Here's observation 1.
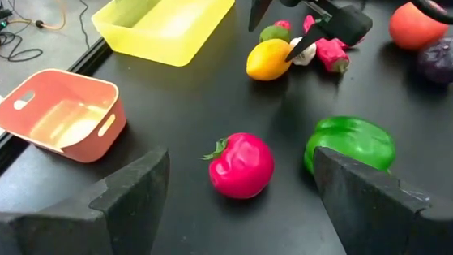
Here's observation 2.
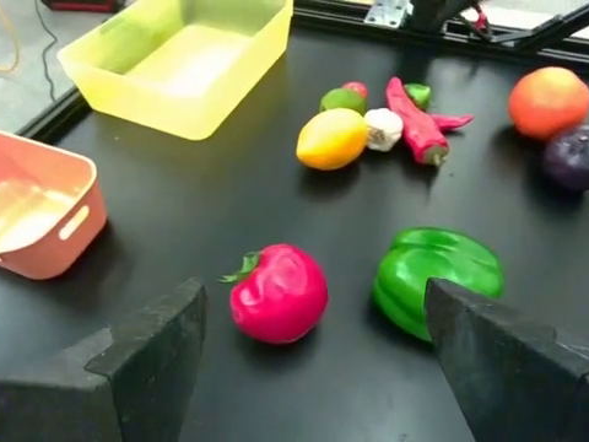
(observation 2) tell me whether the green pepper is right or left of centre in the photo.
Right.
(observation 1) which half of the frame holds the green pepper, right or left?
Right.
